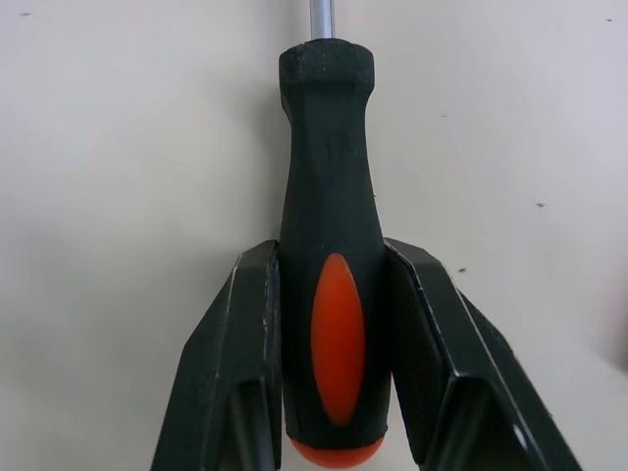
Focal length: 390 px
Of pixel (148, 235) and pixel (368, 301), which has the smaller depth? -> pixel (368, 301)
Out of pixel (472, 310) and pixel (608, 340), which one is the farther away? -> pixel (608, 340)
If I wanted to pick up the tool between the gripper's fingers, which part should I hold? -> The thick black and orange handle.
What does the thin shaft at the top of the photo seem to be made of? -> Shiny metal, probably steel.
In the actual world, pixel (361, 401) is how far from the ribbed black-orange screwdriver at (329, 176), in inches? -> 1.8
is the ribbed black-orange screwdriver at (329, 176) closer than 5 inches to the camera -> Yes.
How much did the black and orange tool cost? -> I can't tell its price from the photo.
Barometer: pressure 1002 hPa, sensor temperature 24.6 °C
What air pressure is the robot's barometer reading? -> 1002 hPa.
